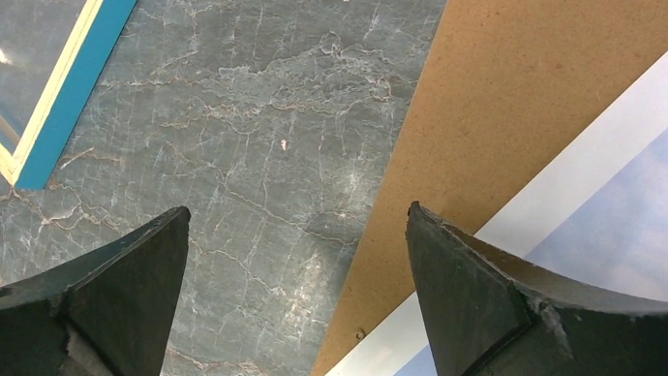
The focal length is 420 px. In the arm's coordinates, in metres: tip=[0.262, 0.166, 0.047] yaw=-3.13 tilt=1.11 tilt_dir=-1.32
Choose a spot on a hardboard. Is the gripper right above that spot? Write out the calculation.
Hardboard: at (572, 6)
Spot straight below the gripper: (337, 220)
Gap right in the picture ≈ 0.095 m
Gap up in the picture ≈ 0.074 m
Picture right, in the arm's axes = (cos(yaw), sin(yaw)) = (cos(-3.13), sin(-3.13)) = (-1.000, -0.012)
Picture up, in the arm's axes = (-sin(yaw), cos(yaw)) = (0.012, -1.000)
Move = gap right × picture right + gap up × picture up = 0.095 × (-1.000, -0.012) + 0.074 × (0.012, -1.000) = (-0.094, -0.075) m
Target = tip + move = (0.262, 0.166) + (-0.094, -0.075) = (0.168, 0.091) m
Length of the move = √((-0.094)² + (-0.075)²) = 0.120 m
Lined up (within 0.02 m)? 0.120 ≥ 0.02, so no
